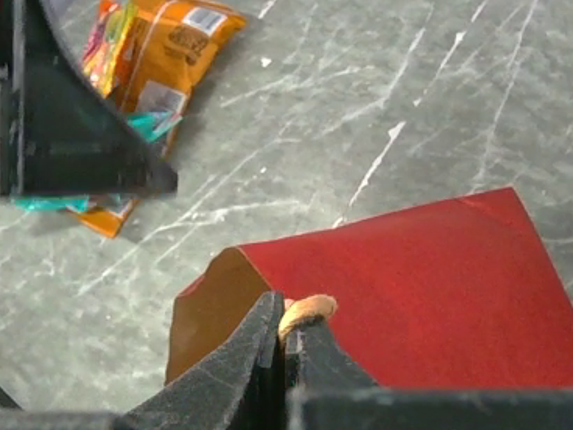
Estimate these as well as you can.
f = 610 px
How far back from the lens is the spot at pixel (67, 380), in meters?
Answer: roughly 0.592 meters
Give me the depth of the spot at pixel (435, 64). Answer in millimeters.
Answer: roughly 605 millimeters
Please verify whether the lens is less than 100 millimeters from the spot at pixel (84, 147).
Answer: no
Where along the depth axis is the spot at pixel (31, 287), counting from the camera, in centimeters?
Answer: roughly 65.3 centimeters
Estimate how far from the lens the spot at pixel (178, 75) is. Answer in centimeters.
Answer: roughly 66.1 centimeters
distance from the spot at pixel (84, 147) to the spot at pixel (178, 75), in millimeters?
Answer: roughly 387 millimeters
